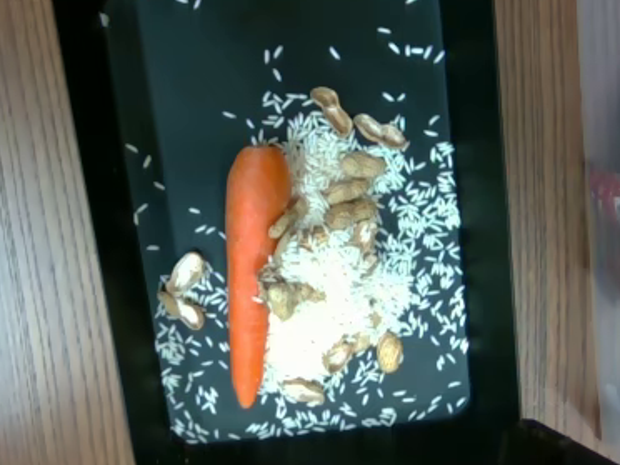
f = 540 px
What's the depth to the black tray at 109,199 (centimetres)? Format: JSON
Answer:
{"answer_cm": 27}
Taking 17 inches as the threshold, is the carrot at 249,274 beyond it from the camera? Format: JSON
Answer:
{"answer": false}
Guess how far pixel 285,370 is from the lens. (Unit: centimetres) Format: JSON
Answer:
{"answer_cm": 29}
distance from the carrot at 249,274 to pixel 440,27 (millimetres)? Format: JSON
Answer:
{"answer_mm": 153}
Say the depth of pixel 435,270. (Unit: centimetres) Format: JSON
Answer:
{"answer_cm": 29}
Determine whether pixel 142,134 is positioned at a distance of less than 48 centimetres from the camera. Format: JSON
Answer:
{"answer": true}
